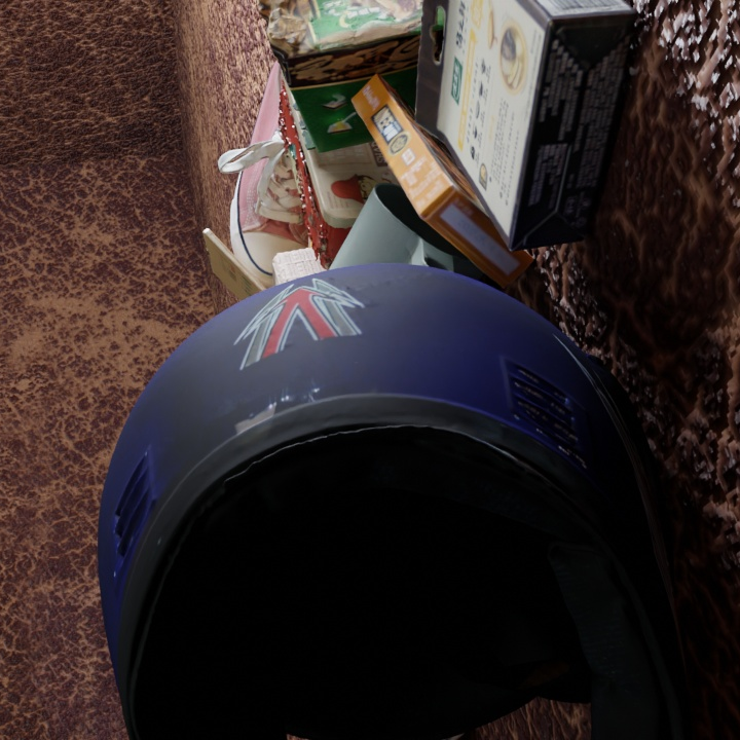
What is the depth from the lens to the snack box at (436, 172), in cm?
55.5
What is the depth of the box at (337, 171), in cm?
71.8
